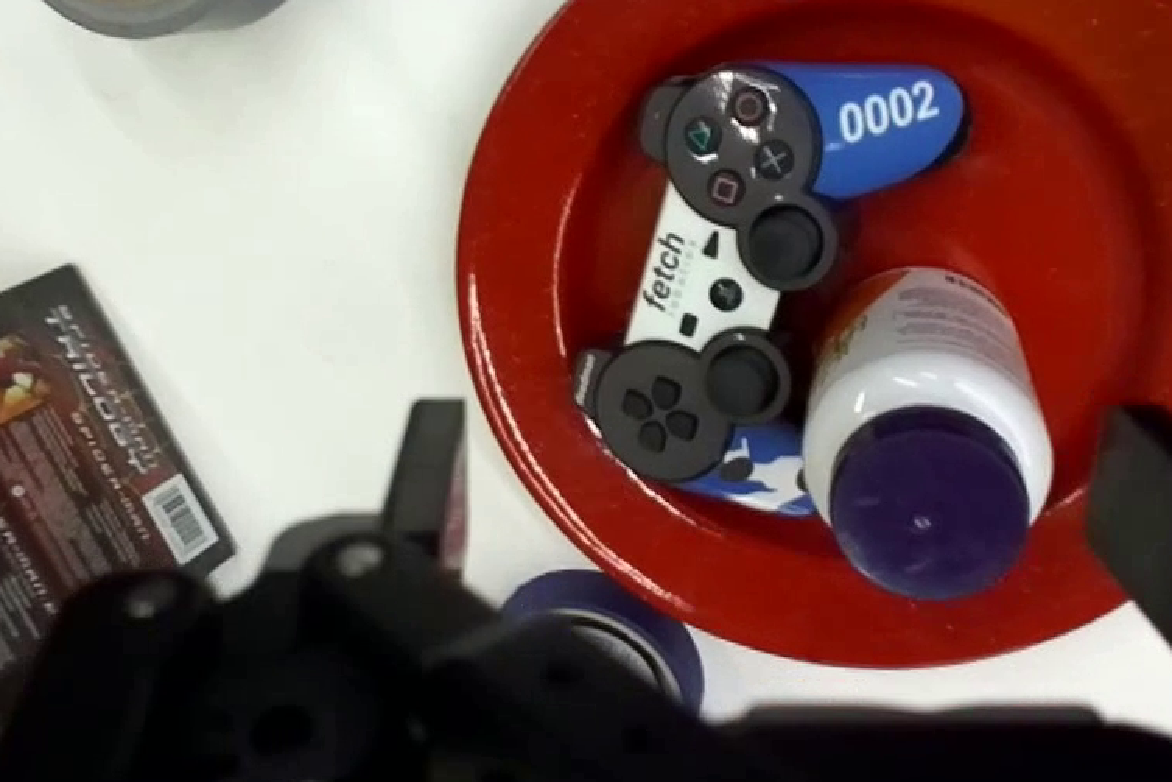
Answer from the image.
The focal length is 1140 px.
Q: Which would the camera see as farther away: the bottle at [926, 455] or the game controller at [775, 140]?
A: game controller
